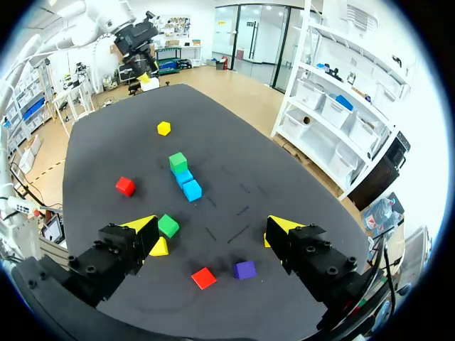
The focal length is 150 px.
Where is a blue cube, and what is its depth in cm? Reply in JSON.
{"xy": [192, 188], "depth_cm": 30.3}
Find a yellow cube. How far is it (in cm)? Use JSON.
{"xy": [163, 128], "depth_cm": 43.3}
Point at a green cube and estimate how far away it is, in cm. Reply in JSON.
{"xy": [168, 225], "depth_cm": 24.5}
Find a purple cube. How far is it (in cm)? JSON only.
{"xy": [244, 270], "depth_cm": 20.3}
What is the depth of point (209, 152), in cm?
41.8
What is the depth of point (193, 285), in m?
0.20
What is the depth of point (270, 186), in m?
0.36
